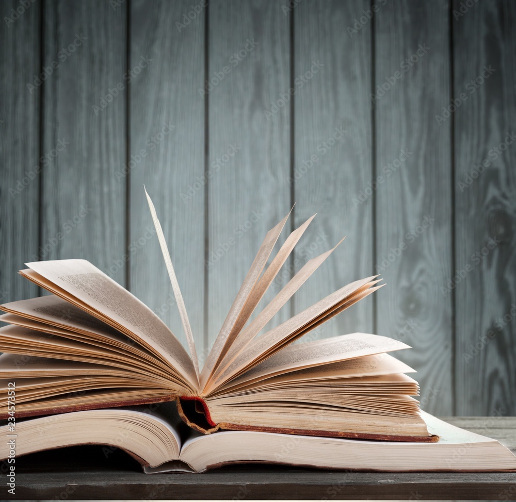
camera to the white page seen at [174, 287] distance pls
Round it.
The z-distance from the camera to the white page seen at [174, 287] is 43 cm.
